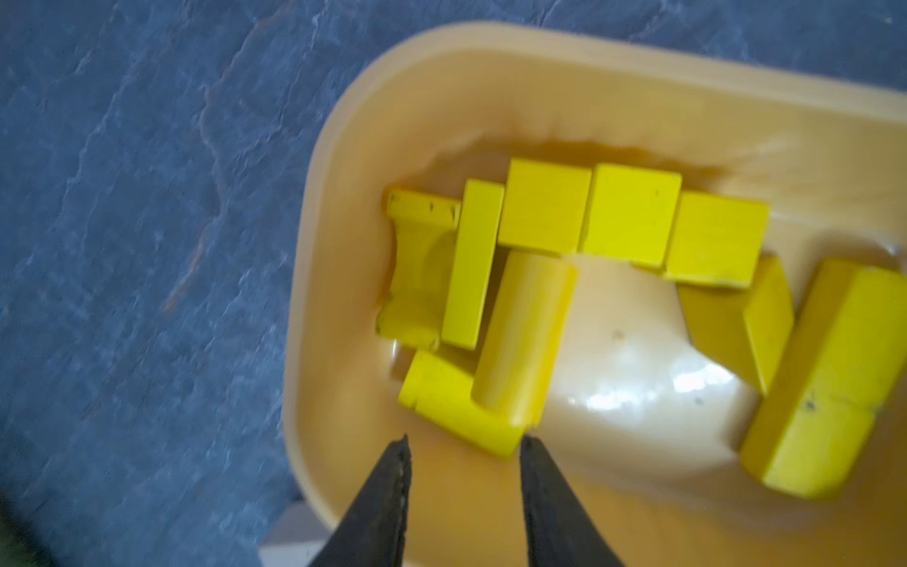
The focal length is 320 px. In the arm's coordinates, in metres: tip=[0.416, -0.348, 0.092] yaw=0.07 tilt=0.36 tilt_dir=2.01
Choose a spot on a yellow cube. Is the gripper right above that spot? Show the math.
Yellow cube: at (546, 193)
Going straight down, the gripper lands at: (469, 396)
Offset right in the picture ≈ 0.028 m
Offset up in the picture ≈ 0.076 m
Picture right, in the arm's axes = (cos(yaw), sin(yaw)) = (cos(0.07), sin(0.07)) = (0.998, 0.070)
Picture up, in the arm's axes = (-sin(yaw), cos(yaw)) = (-0.070, 0.998)
Move = offset right * picture right + offset up * picture up = 0.028 * (0.998, 0.070) + 0.076 * (-0.070, 0.998) = (0.023, 0.078) m
New position = tip + move = (0.416, -0.348) + (0.023, 0.078) = (0.439, -0.270) m
Distance to move = sqrt(0.023^2 + 0.078^2) = 0.081 m
Lined up (within 0.02 m)? 0.081 >= 0.02, so no
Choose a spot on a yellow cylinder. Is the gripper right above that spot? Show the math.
Yellow cylinder: at (511, 382)
Going straight down, the gripper lands at: (469, 396)
Offset right in the picture ≈ 0.018 m
Offset up in the picture ≈ 0.009 m
Picture right, in the arm's axes = (cos(yaw), sin(yaw)) = (cos(0.07), sin(0.07)) = (0.998, 0.070)
Picture up, in the arm's axes = (-sin(yaw), cos(yaw)) = (-0.070, 0.998)
Move = offset right * picture right + offset up * picture up = 0.018 * (0.998, 0.070) + 0.009 * (-0.070, 0.998) = (0.017, 0.010) m
New position = tip + move = (0.416, -0.348) + (0.017, 0.010) = (0.433, -0.338) m
Distance to move = sqrt(0.017^2 + 0.010^2) = 0.01972 m
Lined up (within 0.02 m)? 0.01972 < 0.02, so yes
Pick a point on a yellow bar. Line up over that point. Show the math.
Yellow bar: at (483, 195)
Going straight down, the gripper lands at: (469, 396)
Offset right in the picture ≈ 0.005 m
Offset up in the picture ≈ 0.076 m
Picture right, in the arm's axes = (cos(yaw), sin(yaw)) = (cos(0.07), sin(0.07)) = (0.998, 0.070)
Picture up, in the arm's axes = (-sin(yaw), cos(yaw)) = (-0.070, 0.998)
Move = offset right * picture right + offset up * picture up = 0.005 * (0.998, 0.070) + 0.076 * (-0.070, 0.998) = (0.000, 0.076) m
New position = tip + move = (0.416, -0.348) + (0.000, 0.076) = (0.416, -0.272) m
Distance to move = sqrt(0.000^2 + 0.076^2) = 0.076 m
Already lined up (within 0.02 m)? 0.076 >= 0.02, so no
